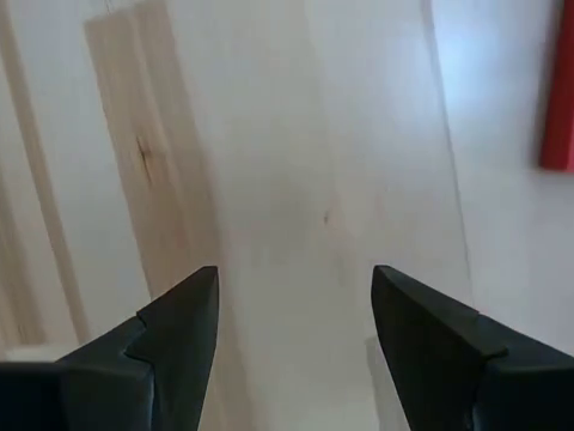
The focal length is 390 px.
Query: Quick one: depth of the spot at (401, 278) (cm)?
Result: The depth is 9.8 cm.
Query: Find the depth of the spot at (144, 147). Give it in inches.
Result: About 6.2 in from the camera.
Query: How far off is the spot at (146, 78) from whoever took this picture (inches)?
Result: The spot at (146, 78) sits about 6.1 in away.
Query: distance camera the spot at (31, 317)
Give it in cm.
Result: The spot at (31, 317) sits about 17.8 cm away.
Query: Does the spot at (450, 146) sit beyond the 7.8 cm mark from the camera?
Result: Yep
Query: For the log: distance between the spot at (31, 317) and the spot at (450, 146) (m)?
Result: I'd say 0.200 m.
